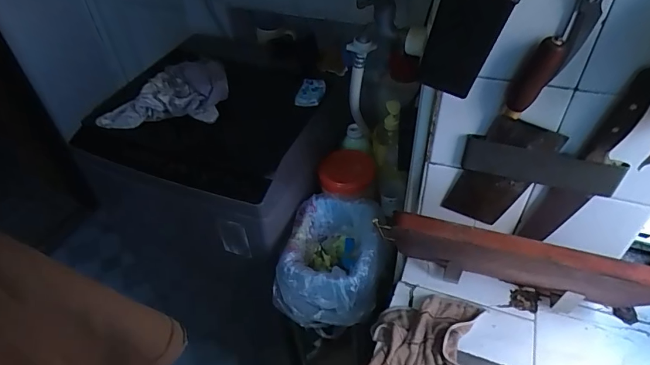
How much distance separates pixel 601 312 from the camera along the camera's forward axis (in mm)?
673

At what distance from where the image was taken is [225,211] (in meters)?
0.792

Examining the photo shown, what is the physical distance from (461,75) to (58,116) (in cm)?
164.6

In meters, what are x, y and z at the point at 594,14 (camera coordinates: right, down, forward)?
(0.278, -0.173, 0.426)

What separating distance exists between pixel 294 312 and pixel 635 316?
57.7cm

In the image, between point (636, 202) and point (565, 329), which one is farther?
point (565, 329)

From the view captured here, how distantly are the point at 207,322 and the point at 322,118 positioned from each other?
0.757m

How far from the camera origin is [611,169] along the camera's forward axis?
20.79 inches

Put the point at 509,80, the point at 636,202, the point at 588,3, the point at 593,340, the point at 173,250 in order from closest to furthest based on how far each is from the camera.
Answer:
the point at 588,3 → the point at 509,80 → the point at 636,202 → the point at 593,340 → the point at 173,250

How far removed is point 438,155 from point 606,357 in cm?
39.8

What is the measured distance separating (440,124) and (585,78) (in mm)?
176

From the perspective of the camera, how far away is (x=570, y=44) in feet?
1.475

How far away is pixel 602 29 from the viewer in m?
0.438

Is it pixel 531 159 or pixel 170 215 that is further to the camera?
pixel 170 215

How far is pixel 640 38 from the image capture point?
0.436 m

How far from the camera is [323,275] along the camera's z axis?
76.3 cm

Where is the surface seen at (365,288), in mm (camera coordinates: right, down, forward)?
(77, 200, 779)

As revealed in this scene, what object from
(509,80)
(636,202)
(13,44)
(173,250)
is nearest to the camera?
(509,80)

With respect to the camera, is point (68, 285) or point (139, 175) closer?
point (68, 285)

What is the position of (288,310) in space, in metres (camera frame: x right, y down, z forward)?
(-0.071, 0.253, 0.811)

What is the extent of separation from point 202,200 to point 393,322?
0.422 meters

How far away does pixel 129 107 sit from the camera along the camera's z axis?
2.862ft

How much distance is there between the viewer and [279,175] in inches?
31.90
